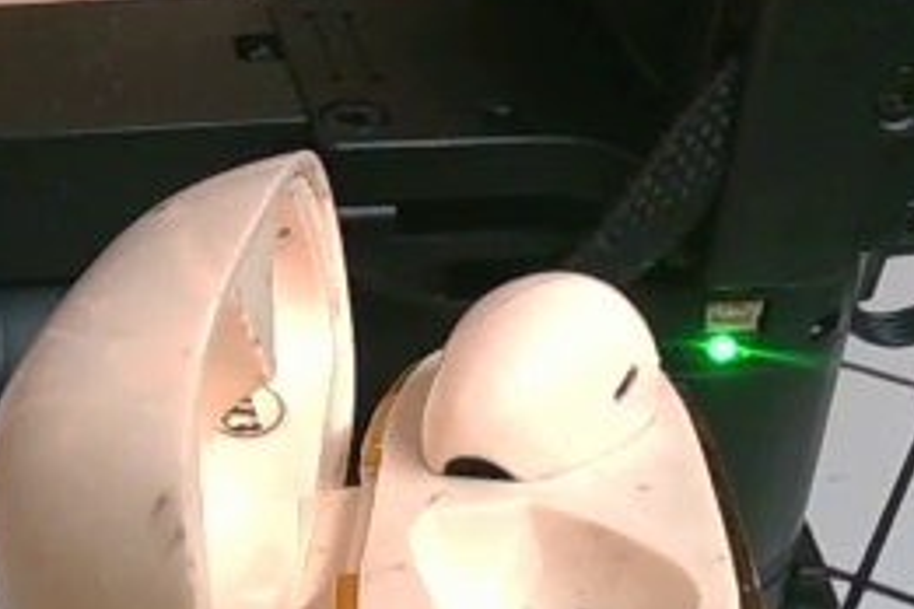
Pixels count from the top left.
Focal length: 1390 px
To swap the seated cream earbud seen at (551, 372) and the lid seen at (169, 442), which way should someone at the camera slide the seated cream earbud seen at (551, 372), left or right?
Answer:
Left.
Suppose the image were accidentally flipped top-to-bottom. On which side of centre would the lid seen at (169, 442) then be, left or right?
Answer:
Left.
